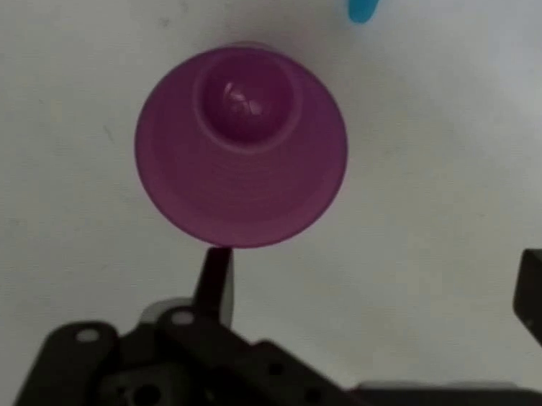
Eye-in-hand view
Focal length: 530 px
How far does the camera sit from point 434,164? roughly 28 cm
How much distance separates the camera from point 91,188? roughly 29 cm
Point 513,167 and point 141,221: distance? roughly 20 cm
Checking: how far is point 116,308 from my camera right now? roughly 32 cm
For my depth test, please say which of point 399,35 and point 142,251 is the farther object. point 142,251
